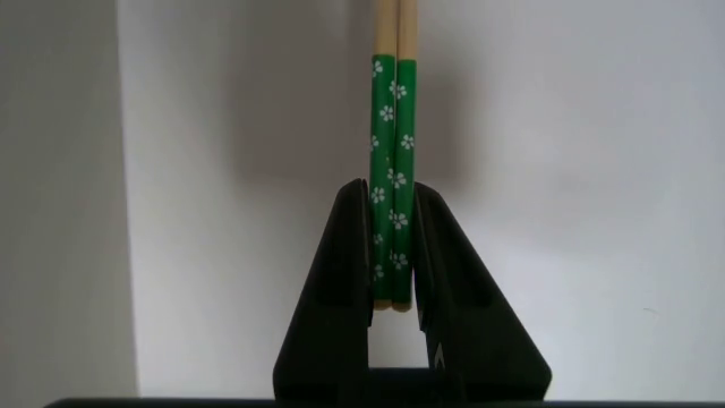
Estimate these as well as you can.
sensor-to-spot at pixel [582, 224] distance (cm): 16.8
